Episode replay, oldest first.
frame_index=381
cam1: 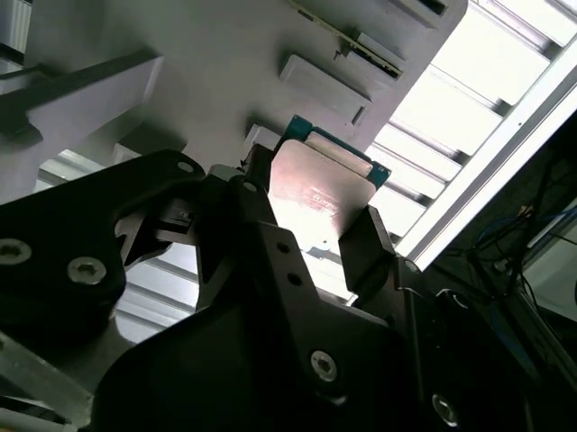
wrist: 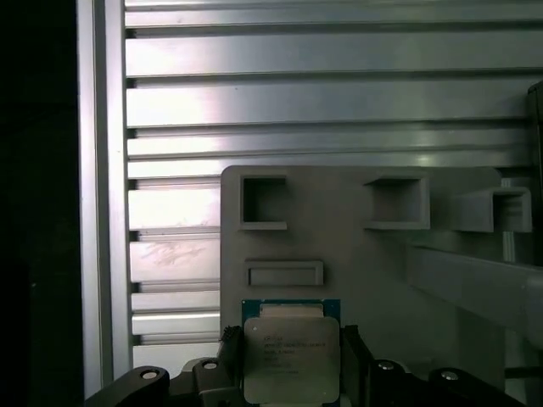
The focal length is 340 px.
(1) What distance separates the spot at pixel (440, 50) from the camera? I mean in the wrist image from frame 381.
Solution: 26.6cm
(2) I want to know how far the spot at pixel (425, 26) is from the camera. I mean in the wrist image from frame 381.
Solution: 26.7cm
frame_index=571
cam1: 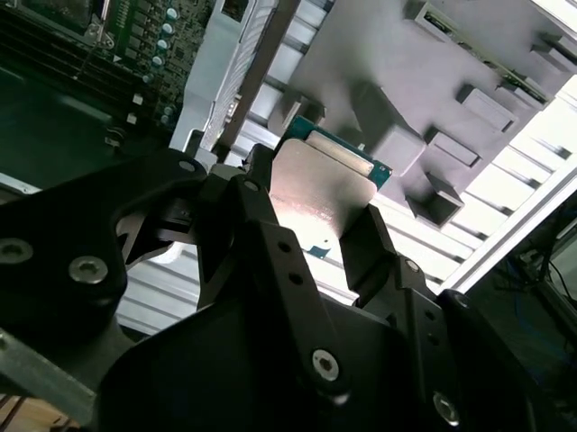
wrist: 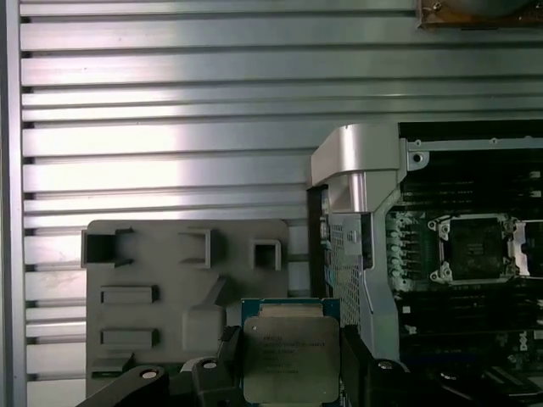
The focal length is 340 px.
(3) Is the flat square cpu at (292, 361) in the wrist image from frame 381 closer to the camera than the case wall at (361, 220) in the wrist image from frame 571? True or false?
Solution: true
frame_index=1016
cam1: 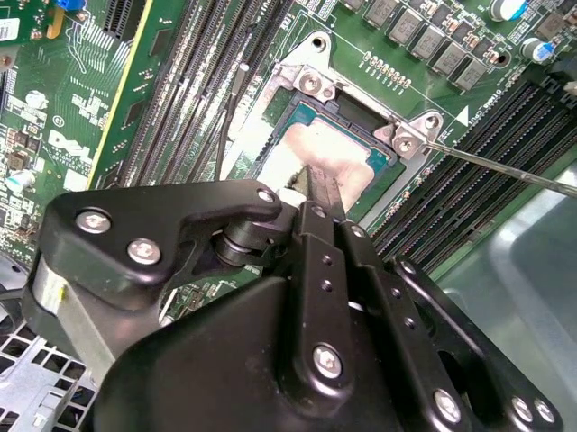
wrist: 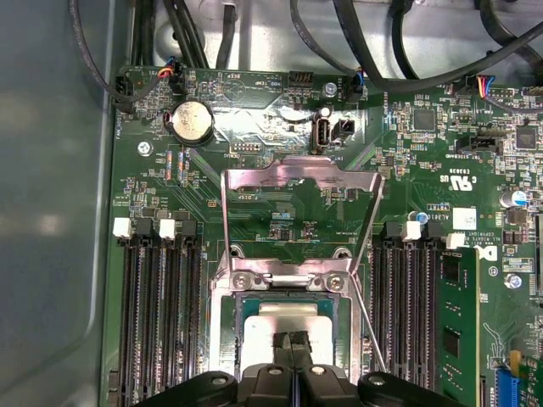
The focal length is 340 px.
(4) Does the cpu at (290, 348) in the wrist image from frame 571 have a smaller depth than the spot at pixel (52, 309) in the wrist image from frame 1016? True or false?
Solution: false
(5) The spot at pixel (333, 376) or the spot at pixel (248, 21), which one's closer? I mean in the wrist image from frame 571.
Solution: the spot at pixel (333, 376)
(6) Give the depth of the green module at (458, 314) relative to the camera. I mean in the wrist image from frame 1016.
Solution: 15.4cm
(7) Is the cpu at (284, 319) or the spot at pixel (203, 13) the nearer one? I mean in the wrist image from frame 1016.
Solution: the cpu at (284, 319)
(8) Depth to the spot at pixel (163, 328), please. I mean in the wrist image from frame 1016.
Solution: 16.5cm
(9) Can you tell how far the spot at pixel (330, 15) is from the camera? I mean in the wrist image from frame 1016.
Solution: 19.6cm
